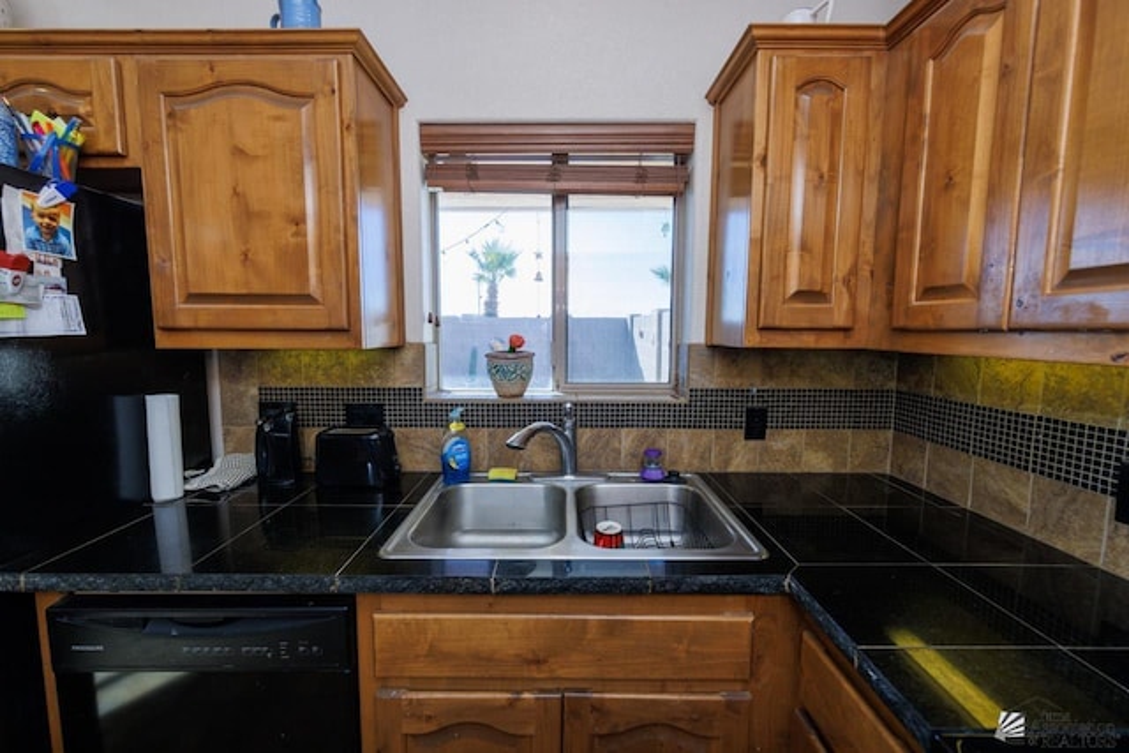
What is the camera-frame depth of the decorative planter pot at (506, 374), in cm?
166.0
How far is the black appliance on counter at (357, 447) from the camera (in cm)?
149.0
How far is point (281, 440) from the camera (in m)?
1.496
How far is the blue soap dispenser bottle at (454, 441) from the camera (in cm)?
155.3
